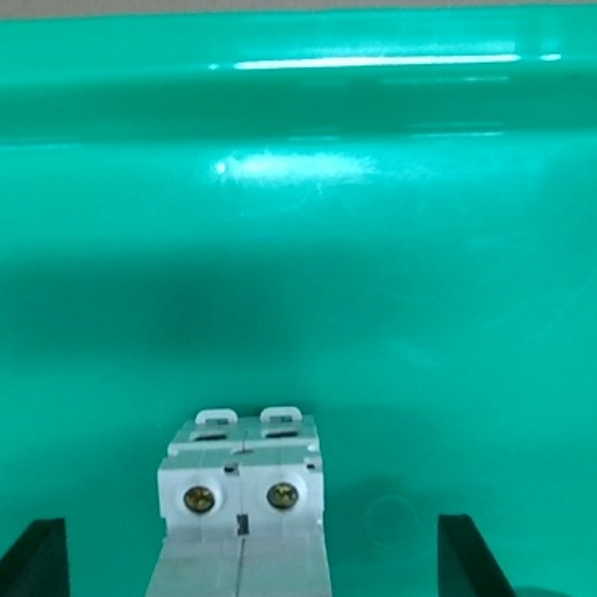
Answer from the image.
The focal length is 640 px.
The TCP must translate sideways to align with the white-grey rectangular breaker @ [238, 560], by 1 millimeter left.
